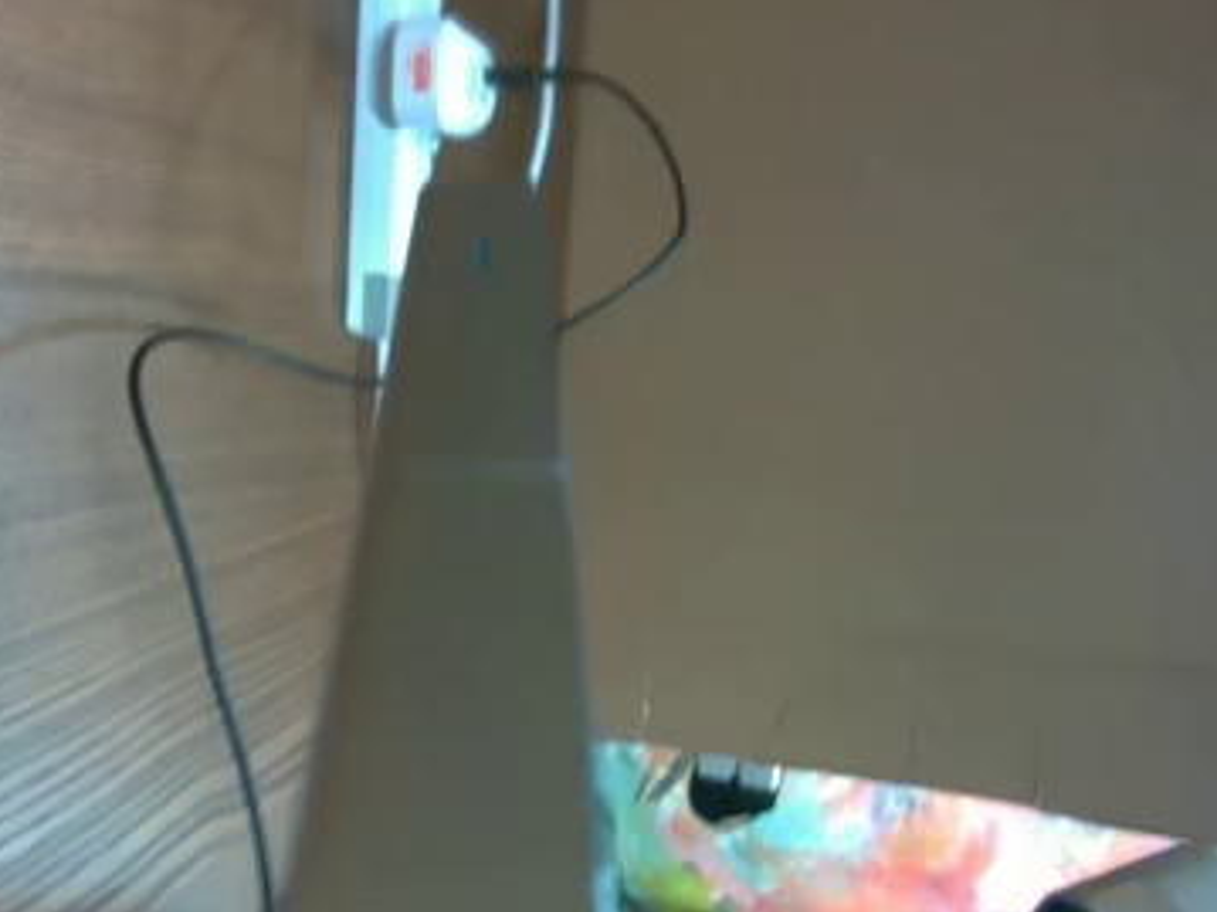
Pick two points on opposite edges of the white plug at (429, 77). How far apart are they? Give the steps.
Actual size ≈ 4.6 cm
Edges: (388, 77), (486, 77)
Apparent size = 486 - 388 = 98 px
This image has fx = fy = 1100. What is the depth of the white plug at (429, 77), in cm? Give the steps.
Distance from the camera = focal length × actual size / apparent size = 1100 × 4.6 / 98 = 51.6 cm
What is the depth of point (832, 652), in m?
0.941
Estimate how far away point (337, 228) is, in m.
0.536
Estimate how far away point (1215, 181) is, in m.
0.773
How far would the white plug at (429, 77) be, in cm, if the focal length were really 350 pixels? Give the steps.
Distance from the camera = focal length × actual size / apparent size = 350 × 4.6 / 98 = 16.4 cm
